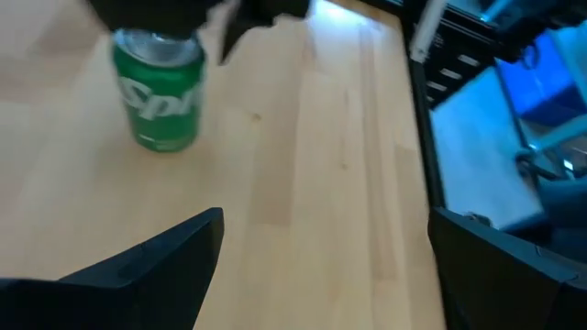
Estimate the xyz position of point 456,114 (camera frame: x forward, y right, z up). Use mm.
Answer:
(1778, 965, 326)

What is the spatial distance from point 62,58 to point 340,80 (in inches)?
12.92

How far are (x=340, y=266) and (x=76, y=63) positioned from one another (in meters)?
0.343

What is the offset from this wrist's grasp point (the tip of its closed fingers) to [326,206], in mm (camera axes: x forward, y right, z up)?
(224, 25, -24)

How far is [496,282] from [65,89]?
14.31 inches

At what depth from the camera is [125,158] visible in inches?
11.01

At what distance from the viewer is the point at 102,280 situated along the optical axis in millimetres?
57

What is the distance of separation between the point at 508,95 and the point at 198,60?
8.268 ft

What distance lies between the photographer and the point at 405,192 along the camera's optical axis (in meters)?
0.385

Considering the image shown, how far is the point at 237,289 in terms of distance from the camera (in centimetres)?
26.6

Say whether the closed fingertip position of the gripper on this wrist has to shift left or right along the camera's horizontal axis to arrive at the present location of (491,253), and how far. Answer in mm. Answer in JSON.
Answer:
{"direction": "right", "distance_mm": 40}

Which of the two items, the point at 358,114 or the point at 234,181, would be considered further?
the point at 358,114

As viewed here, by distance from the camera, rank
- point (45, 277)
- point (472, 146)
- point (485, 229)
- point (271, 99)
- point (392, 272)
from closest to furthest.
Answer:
point (485, 229), point (45, 277), point (392, 272), point (271, 99), point (472, 146)

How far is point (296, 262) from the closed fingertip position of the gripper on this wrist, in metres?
0.201

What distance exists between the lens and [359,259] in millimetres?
321

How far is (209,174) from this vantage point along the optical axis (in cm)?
30.1

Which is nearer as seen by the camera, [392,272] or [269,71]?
[392,272]

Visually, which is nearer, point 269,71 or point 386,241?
point 386,241

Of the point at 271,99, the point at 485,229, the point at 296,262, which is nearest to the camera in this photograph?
the point at 485,229

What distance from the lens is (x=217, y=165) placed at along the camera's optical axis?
0.309 m

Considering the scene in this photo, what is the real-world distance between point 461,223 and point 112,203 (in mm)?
273

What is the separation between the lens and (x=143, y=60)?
198 mm

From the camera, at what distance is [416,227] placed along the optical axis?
14.45 inches

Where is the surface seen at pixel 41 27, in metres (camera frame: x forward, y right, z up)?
(0.304, -0.263, 0.145)

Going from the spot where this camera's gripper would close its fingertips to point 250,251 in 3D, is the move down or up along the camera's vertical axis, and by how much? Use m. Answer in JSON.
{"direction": "down", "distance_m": 0.061}

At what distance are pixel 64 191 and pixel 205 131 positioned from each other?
13.6 centimetres

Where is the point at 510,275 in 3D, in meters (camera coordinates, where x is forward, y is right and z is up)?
(0.069, 0.051, -0.025)
